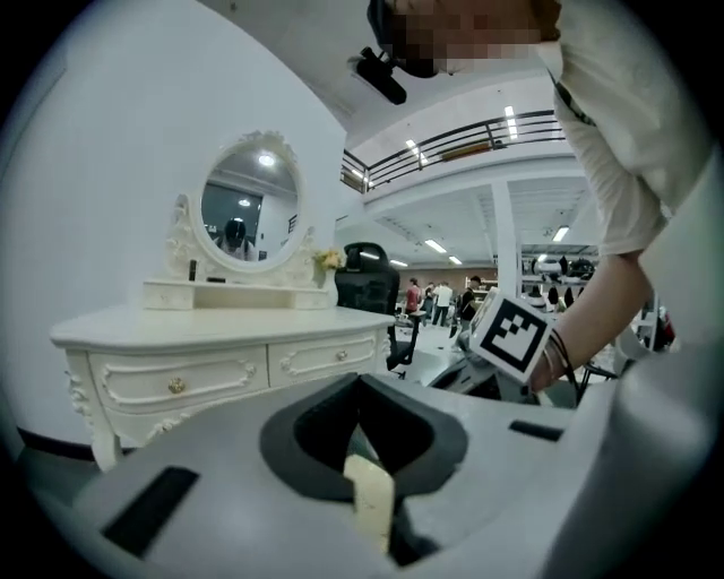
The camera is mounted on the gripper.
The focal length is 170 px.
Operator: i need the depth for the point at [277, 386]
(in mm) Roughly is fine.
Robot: 371
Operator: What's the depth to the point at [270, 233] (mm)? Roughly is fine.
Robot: 726
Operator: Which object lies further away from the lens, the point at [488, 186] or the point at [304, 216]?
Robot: point at [488, 186]
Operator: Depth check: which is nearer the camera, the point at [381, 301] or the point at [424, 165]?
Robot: point at [381, 301]
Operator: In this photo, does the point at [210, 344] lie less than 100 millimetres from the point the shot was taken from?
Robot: no
